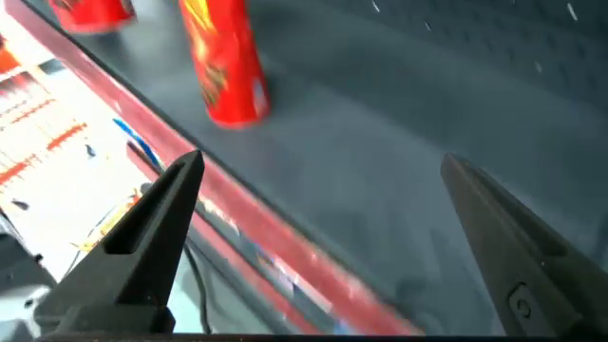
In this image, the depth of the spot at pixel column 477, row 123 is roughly 31cm.
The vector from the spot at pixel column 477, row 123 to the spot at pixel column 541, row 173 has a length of 7cm.
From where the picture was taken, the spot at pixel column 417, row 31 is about 40cm away.
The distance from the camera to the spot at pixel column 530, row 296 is 7cm.
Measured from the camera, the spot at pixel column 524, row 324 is 8cm away.
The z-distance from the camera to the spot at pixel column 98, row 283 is 7cm.
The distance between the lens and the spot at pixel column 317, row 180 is 28cm.
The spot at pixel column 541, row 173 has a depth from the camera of 27cm.
